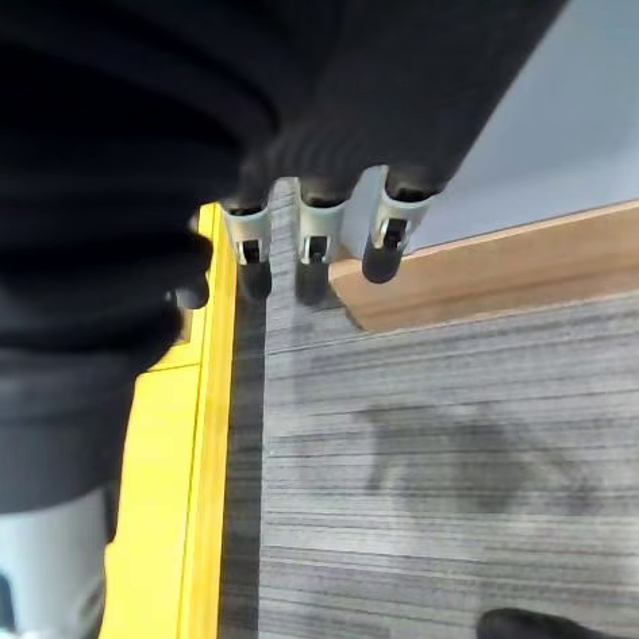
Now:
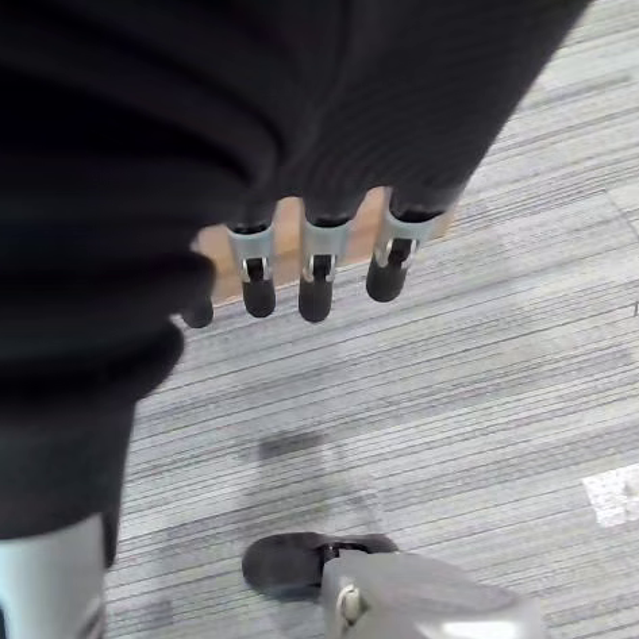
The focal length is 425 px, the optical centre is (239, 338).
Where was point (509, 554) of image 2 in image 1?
out of view
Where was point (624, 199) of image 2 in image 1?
out of view
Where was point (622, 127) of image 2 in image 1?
out of view
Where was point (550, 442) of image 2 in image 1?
out of view
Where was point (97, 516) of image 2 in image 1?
on the gripper
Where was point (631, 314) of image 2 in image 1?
out of view
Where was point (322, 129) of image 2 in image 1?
on the gripper
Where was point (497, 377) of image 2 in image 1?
out of view
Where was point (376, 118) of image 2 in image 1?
on the gripper
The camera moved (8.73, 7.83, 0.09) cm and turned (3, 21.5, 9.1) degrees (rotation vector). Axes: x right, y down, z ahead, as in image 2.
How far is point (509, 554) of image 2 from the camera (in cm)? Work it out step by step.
Match in image 1: out of view, so can't triangulate
Depth by eye ~ 44.9 cm
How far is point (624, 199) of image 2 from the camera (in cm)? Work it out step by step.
Match in image 1: out of view, so can't triangulate
Depth by eye ~ 57.4 cm
